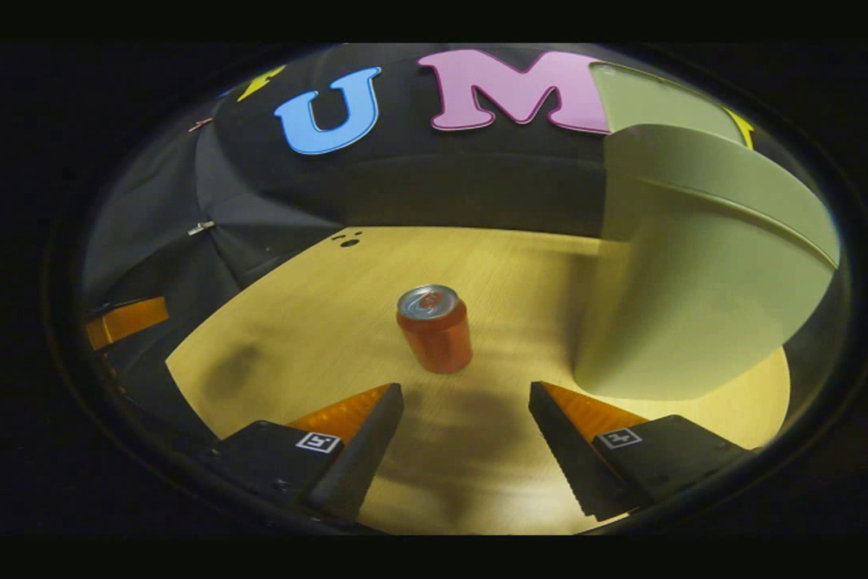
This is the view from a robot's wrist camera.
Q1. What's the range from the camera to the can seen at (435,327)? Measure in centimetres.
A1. Its depth is about 21.8 centimetres.

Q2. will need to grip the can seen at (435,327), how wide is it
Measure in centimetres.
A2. Approximately 6.3 centimetres.

